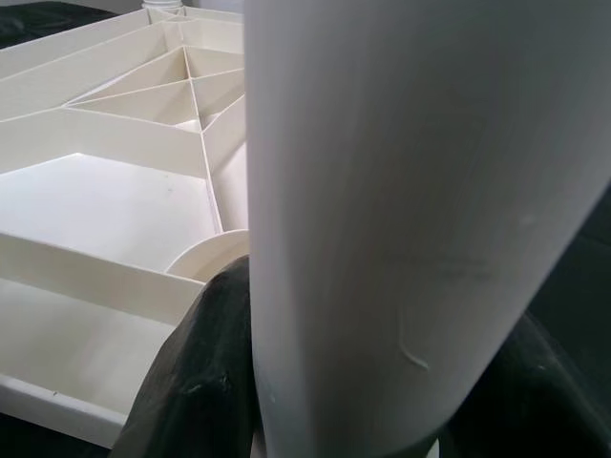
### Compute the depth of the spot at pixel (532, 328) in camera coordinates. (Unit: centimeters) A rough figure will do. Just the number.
6

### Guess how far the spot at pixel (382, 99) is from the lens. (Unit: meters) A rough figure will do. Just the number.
0.05

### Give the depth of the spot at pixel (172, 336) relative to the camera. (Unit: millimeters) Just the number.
65

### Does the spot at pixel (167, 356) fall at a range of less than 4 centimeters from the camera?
No.

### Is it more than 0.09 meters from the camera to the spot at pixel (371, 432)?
No.

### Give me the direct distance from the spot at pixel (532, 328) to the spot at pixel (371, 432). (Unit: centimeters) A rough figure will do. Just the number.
3

